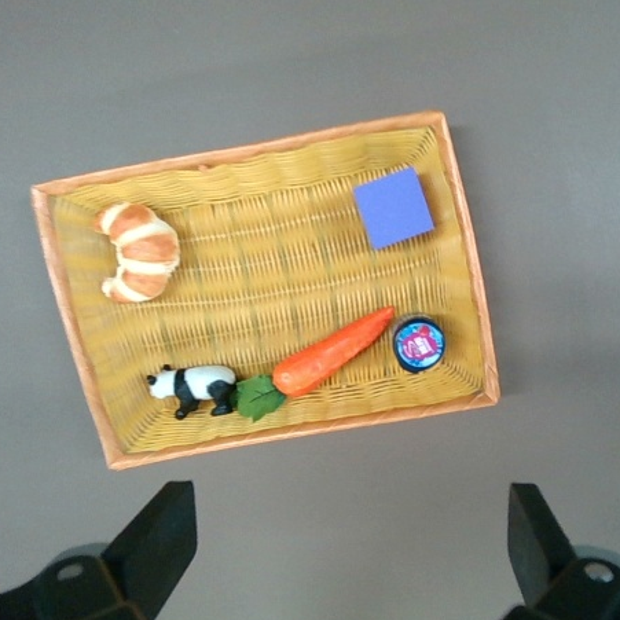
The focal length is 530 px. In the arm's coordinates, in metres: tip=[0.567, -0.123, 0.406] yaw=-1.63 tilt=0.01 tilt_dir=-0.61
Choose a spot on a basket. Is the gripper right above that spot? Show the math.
Basket: at (278, 270)
Where the gripper would land: (374, 343)
Error right in the picture: about -0.100 m
Error up in the picture: about 0.077 m
Picture right, in the arm's axes = (cos(yaw), sin(yaw)) = (cos(-1.63), sin(-1.63)) = (-0.059, -0.998)
Picture up, in the arm's axes = (-sin(yaw), cos(yaw)) = (0.998, -0.059)
Move = error right * picture right + error up * picture up = -0.100 * (-0.059, -0.998) + 0.077 * (0.998, -0.059) = (0.083, 0.095) m
New position = tip + move = (0.567, -0.123) + (0.083, 0.095) = (0.650, -0.028) m
Distance to move = sqrt(0.083^2 + 0.095^2) = 0.126 m
Lined up (within 0.02 m)? 0.126 >= 0.02, so no
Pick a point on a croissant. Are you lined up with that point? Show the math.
Croissant: at (147, 242)
Where the gripper would land: (374, 343)
Error right in the picture: about -0.215 m
Error up in the picture: about 0.106 m
Picture right, in the arm's axes = (cos(yaw), sin(yaw)) = (cos(-1.63), sin(-1.63)) = (-0.059, -0.998)
Picture up, in the arm's axes = (-sin(yaw), cos(yaw)) = (0.998, -0.059)
Move = error right * picture right + error up * picture up = -0.215 * (-0.059, -0.998) + 0.106 * (0.998, -0.059) = (0.118, 0.208) m
New position = tip + move = (0.567, -0.123) + (0.118, 0.208) = (0.685, 0.085) m
Distance to move = sqrt(0.118^2 + 0.208^2) = 0.239 m
Lined up (within 0.02 m)? 0.239 >= 0.02, so no
